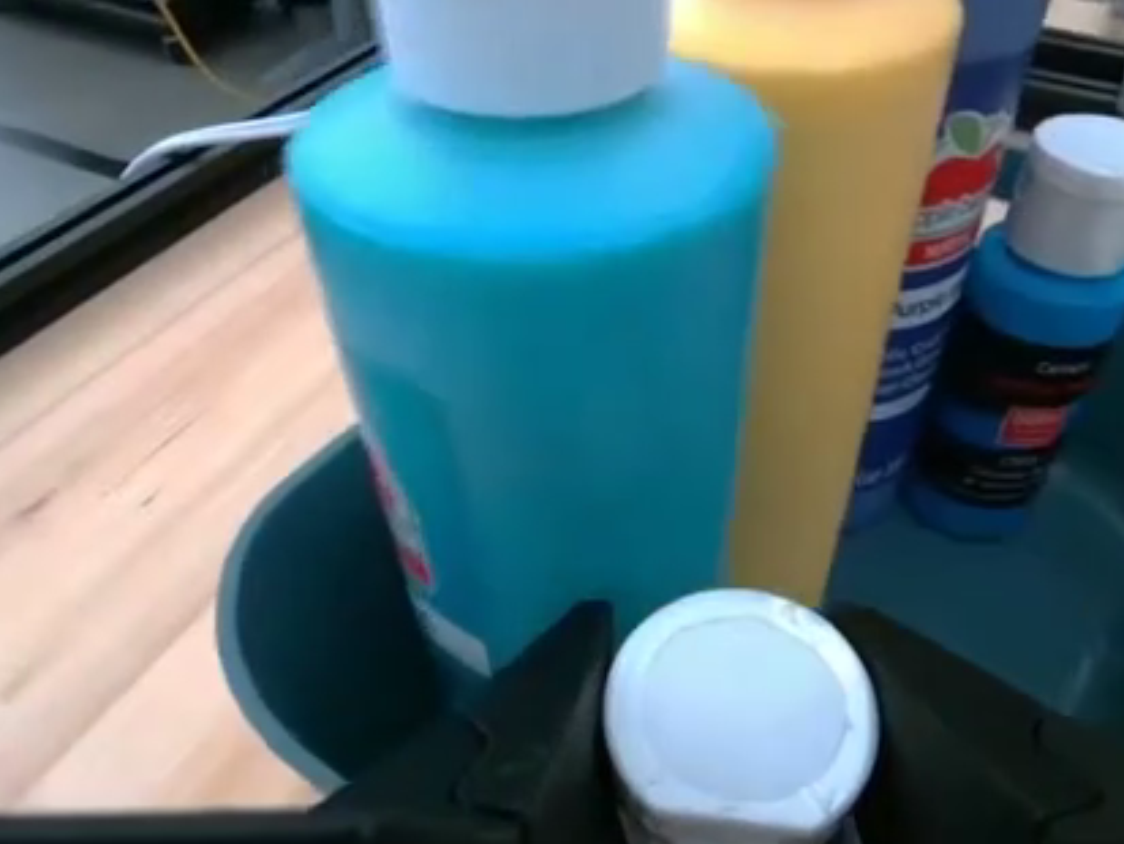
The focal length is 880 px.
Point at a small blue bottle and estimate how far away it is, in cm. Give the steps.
Position in the image: (1057, 279)
Endpoints: (967, 291), (1101, 358)
Size in the image = √((1101 − 967)² + (358 − 291)²) = 150 px
Physical size ≈ 3.2 cm
Distance = focal length × physical size / size in the image = 880 × 3.2 / 150 = 18.8 cm
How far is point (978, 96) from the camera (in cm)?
14.9
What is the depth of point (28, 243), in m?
0.29
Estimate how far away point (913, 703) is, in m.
0.08
